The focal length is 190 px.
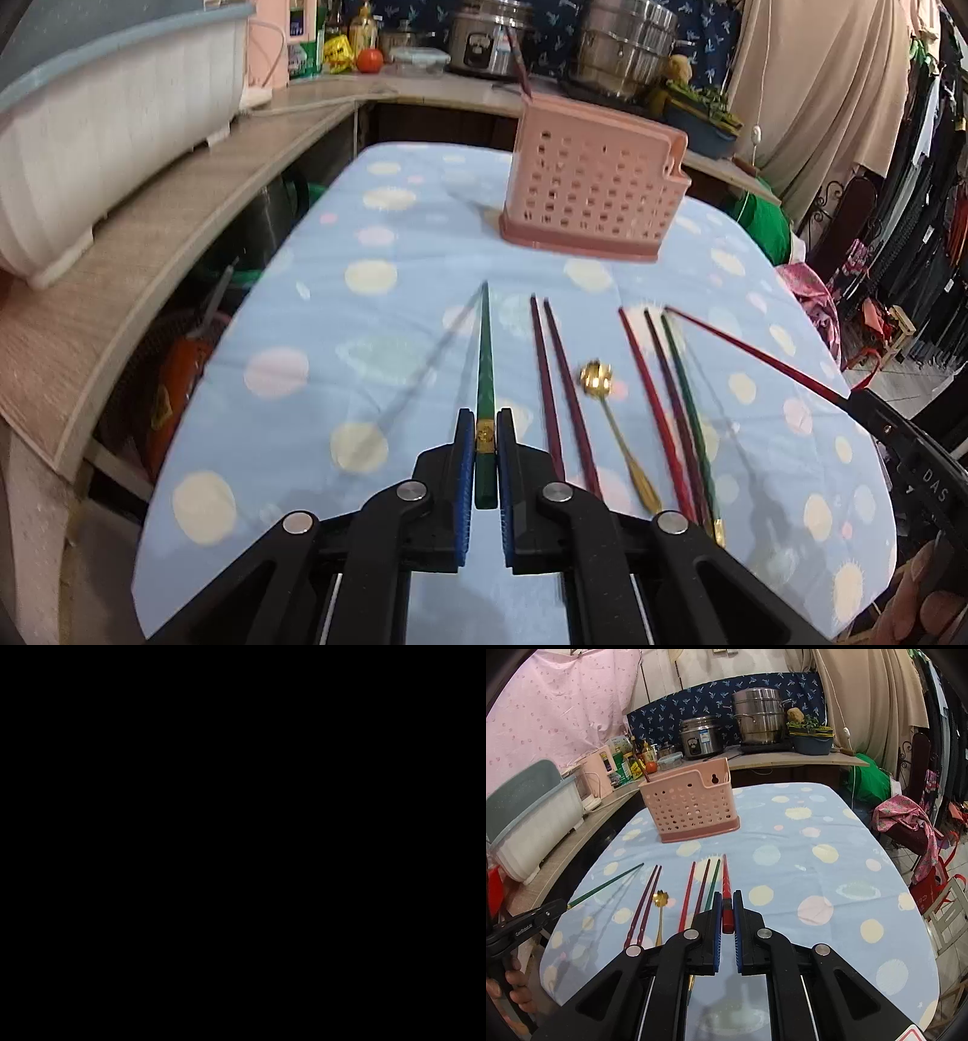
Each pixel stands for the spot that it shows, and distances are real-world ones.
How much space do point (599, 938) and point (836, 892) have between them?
1.253 feet

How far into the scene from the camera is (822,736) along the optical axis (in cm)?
66.2

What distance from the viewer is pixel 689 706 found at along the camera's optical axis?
3.263 feet

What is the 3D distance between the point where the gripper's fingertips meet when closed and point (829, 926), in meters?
0.150

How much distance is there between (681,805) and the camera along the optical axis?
35.8cm

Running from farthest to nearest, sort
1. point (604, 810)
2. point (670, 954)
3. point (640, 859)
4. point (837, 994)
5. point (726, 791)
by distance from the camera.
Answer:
point (604, 810)
point (640, 859)
point (726, 791)
point (670, 954)
point (837, 994)

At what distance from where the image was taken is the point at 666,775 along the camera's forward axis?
1.239ft

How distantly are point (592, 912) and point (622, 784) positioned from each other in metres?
0.826

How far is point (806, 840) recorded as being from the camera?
32.3cm

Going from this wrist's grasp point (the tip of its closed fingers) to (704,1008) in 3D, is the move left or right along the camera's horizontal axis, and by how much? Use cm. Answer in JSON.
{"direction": "left", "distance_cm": 2.8}

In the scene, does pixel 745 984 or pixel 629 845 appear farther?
pixel 629 845

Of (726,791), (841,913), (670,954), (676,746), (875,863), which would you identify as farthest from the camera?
(676,746)

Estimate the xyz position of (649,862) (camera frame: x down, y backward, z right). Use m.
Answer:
(0.023, -0.371, -0.168)

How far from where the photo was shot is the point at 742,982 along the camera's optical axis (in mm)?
168

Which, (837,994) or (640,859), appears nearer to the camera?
(837,994)

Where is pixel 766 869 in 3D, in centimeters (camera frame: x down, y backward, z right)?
(2.9, -29.0, 5.9)

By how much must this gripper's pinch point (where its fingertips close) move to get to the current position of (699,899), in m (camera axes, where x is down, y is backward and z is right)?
(0.036, -0.143, -0.044)

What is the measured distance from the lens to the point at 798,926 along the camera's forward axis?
0.672 feet

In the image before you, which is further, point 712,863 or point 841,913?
point 712,863

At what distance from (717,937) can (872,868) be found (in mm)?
290

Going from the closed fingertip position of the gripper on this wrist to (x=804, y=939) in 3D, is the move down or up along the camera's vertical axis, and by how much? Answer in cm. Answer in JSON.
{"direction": "down", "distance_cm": 6.8}

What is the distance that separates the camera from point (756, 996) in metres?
0.151

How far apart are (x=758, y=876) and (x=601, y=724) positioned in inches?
53.40

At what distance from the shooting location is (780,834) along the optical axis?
0.352 m

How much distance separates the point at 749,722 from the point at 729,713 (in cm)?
40.1

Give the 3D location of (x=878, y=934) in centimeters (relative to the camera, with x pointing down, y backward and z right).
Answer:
(10.4, -16.0, 18.7)

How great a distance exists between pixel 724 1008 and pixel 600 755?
1016 mm
